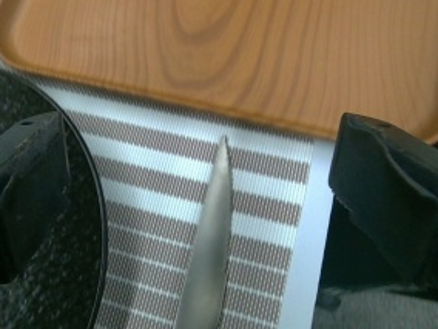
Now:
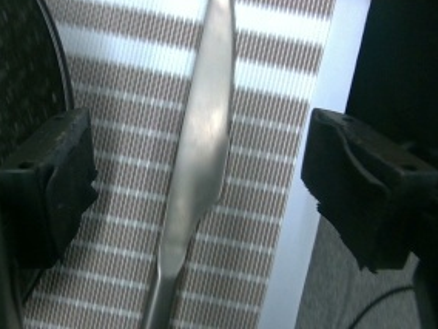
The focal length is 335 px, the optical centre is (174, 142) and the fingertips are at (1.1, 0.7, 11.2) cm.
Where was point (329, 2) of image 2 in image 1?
[304, 173]
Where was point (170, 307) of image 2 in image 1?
out of view
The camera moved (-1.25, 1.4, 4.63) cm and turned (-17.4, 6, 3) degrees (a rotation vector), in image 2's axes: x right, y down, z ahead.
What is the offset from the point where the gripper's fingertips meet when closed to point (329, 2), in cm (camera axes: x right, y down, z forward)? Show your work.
Match in image 1: (304, 173)
Lens distortion: small
With the camera's turn undone = (304, 173) rotated by (17.4, -6, -3) degrees = (266, 65)
Disparity in x = 266 - 329 = -63 px
Pixels from centre = 266 - 174 = 92 px
Depth = (focal length * move right - pixels from centre * move ahead) / disparity = (335 * (-1.25) - 92 * 4.63) / (-63) = (-418.75 - 425.96) / (-63) = -844.71 / (-63) = 13.4 cm
Right of the camera = (x - centre x) * depth / focal length = (329 - 174) * 13.4 / 335 = 6.2 cm
Down from the camera = (y - centre y) * depth / focal length = (2 - 142) * 13.4 / 335 = -5.6 cm
From the fingertips = (right, down, depth) - fingertips = (6.2, -5.6, 13.4) - (1.1, 0.7, 11.2) = (5.1, -6.3, 2.2) cm
Would closing now pinch that exact spot? no
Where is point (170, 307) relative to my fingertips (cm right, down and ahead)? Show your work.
Match in image 1: out of view, so can't triangulate
Estimated depth ≈ 14.0 cm
Right of the camera = (x - centre x) * depth / focal length = (170 - 174) * 14.0 / 335 = -0.2 cm
Down from the camera = (y - centre y) * depth / focal length = (307 - 142) * 14.0 / 335 = 6.9 cm
From the fingertips = (right, down, depth) - fingertips = (-0.2, 6.9, 14.0) - (1.1, 0.7, 11.2) = (-1.3, 6.2, 2.8) cm
Would closing now pinch that exact spot? no
